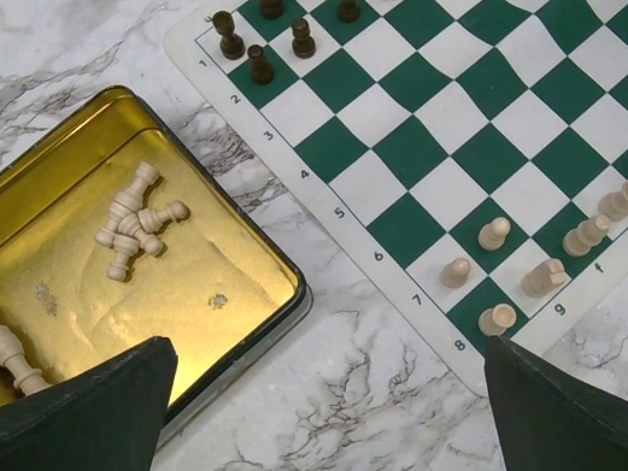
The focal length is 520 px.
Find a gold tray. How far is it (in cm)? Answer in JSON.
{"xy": [9, 257], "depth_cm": 33.4}
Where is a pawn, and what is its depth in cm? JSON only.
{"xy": [584, 236], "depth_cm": 30.0}
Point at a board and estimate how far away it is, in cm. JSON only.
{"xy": [477, 106], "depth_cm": 34.8}
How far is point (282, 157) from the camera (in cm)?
34.5
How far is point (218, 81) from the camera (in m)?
0.358
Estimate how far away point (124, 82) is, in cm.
36.3
